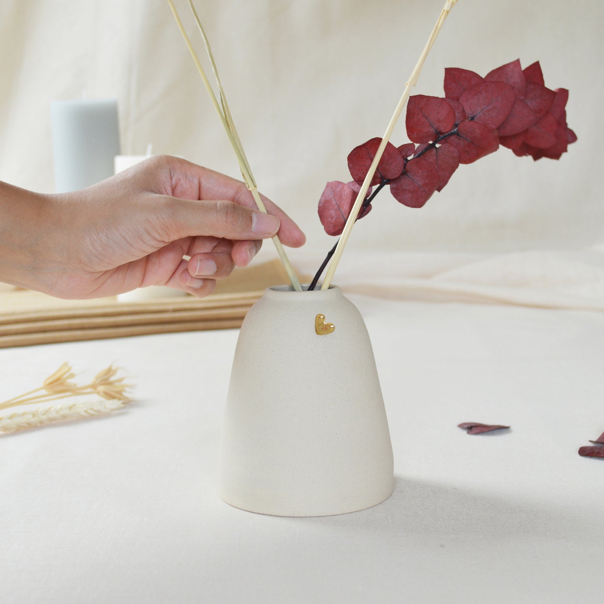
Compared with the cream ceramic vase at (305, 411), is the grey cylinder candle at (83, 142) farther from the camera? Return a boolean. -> true
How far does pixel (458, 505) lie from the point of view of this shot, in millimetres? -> Somewhere near 531 mm.
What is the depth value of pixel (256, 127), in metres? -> The camera is 1.394 m from pixel (256, 127).
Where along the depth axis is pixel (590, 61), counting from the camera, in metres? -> Pixel (590, 61) sits about 1.312 m away.
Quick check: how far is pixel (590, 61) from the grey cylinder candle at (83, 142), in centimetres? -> Straight line: 62.9 cm.
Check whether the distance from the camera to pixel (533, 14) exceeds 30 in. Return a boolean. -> true
